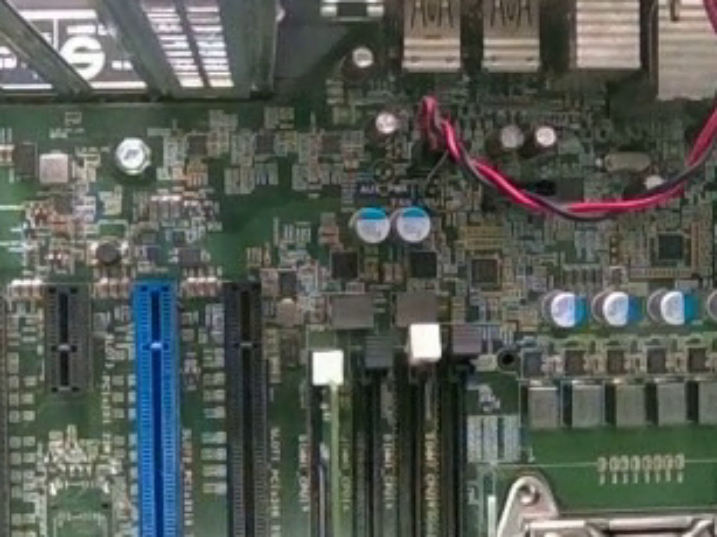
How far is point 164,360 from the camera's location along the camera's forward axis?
8.14 inches

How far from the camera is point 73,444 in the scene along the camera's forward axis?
0.215 m

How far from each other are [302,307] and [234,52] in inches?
2.78

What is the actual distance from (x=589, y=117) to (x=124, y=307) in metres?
0.122

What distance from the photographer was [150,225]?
8.55 inches

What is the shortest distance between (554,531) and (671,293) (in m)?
0.063

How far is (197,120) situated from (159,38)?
6.0 cm

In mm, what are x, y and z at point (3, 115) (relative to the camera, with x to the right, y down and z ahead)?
(-84, -36, 213)

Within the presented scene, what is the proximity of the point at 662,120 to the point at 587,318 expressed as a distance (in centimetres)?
5.2

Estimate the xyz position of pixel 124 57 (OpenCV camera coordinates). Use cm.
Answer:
(-4.5, -4.1, 17.5)

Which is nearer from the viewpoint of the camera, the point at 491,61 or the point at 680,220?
the point at 491,61

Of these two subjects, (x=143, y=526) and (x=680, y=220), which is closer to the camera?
(x=143, y=526)

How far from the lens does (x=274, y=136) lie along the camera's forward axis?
8.67 inches

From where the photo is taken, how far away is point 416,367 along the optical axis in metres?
0.212

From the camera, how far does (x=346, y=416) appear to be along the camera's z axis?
219 millimetres

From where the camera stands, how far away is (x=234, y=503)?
0.704 feet

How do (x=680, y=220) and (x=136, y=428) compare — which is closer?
(x=136, y=428)

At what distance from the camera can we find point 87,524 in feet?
0.707

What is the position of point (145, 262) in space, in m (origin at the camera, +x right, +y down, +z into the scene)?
(-0.051, -0.001, 0.217)

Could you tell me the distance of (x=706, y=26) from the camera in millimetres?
200

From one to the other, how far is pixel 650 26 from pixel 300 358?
0.109 meters
